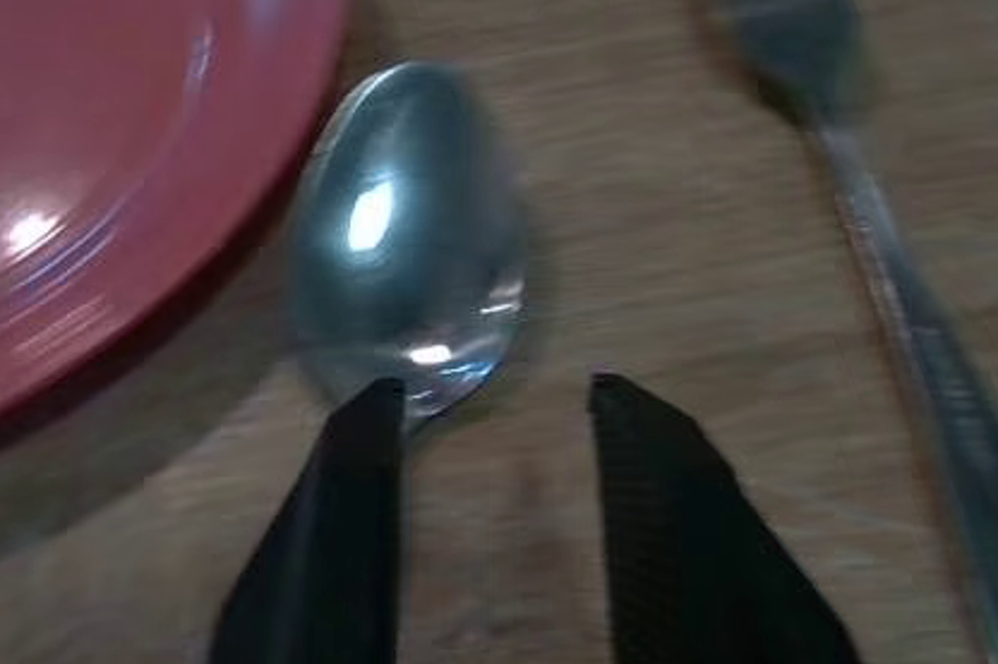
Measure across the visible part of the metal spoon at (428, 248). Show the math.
True size ≈ 3.8 cm
Opposite edges: (291, 248), (524, 248)
Size in the image = 524 - 291 = 233 px
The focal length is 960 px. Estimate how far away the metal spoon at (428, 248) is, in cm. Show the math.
Depth = focal length × true size / size in the image = 960 × 3.8 / 233 = 15.7 cm
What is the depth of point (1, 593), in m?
0.145
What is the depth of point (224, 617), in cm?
7.3
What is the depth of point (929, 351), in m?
0.146
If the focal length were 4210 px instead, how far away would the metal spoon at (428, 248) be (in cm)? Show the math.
Depth = focal length × true size / size in the image = 4210 × 3.8 / 233 = 68.7 cm
